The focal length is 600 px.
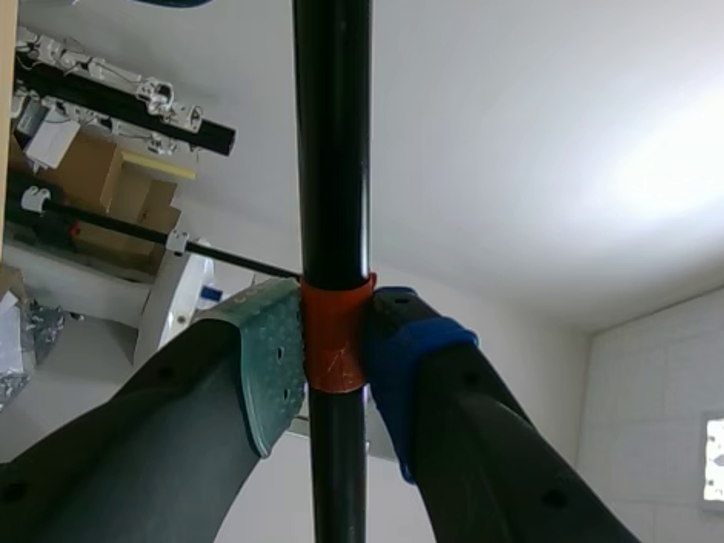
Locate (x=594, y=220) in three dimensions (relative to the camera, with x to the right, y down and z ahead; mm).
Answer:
(782, -171, 1993)

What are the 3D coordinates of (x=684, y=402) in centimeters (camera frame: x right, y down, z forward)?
(120.5, 48.8, 216.4)

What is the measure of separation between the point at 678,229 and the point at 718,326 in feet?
1.620

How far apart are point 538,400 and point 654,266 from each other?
88.6cm

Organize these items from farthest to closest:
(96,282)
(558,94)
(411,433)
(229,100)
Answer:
(96,282) > (229,100) > (558,94) > (411,433)

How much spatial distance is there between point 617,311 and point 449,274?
2.490 ft

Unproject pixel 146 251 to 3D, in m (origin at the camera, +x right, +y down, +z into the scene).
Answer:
(-0.810, -0.075, 2.313)

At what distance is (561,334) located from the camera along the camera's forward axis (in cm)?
288.3

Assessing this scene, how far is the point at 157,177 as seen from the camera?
2.377 metres

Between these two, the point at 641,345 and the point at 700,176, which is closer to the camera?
the point at 700,176

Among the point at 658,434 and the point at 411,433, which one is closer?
the point at 411,433

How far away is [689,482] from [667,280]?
0.739 metres

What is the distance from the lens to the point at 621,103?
1.482 metres

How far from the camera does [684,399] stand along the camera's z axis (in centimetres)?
216.7

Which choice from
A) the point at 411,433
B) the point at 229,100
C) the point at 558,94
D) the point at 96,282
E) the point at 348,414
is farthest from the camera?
the point at 96,282

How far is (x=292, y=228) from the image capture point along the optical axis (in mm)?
2572

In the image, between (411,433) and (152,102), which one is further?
(152,102)

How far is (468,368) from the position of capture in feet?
0.302

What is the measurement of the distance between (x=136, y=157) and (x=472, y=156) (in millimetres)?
1205

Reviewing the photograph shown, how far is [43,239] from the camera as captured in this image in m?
2.201

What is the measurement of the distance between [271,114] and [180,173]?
0.541 m

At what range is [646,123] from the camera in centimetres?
152.1

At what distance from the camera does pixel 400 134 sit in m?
1.837
